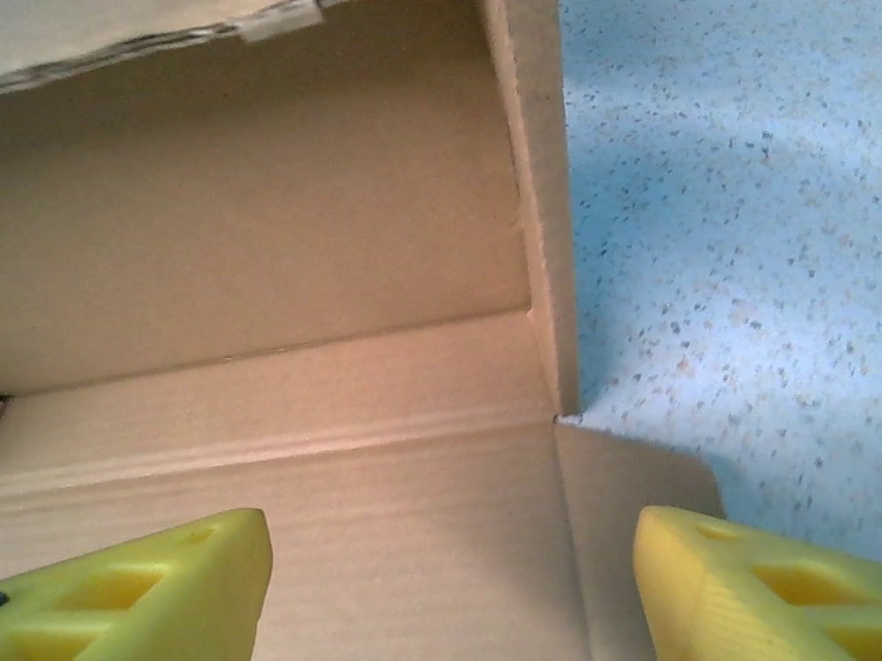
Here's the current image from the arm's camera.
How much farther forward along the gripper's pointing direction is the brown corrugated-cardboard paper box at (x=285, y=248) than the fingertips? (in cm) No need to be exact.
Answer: 11 cm along the approach axis.
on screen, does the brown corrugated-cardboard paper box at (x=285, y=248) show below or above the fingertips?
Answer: The brown corrugated-cardboard paper box at (x=285, y=248) appears above the fingertips in the photo.
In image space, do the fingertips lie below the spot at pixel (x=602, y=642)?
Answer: No.
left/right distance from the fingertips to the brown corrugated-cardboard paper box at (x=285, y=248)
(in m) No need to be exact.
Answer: Around 0.05 m to the left.
